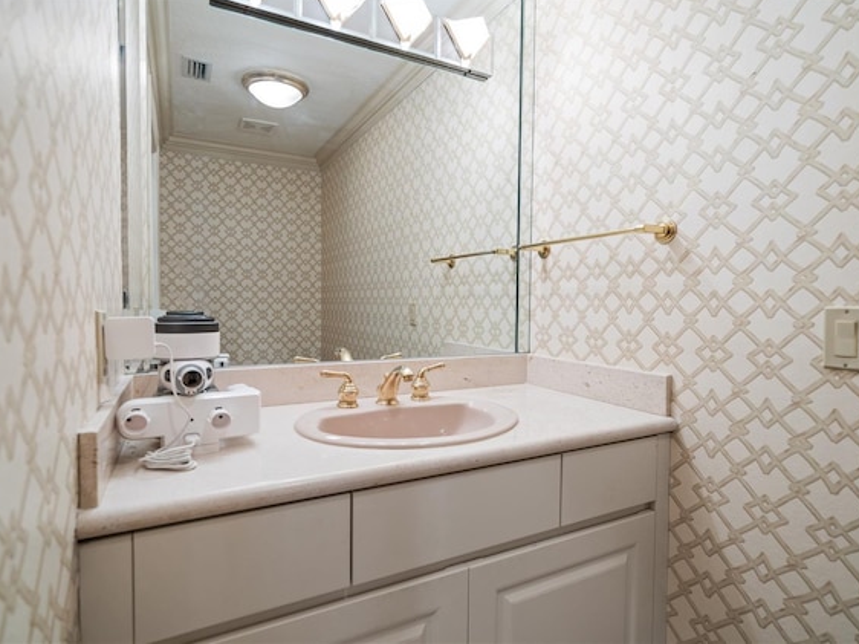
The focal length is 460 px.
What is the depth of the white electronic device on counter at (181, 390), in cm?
82.3
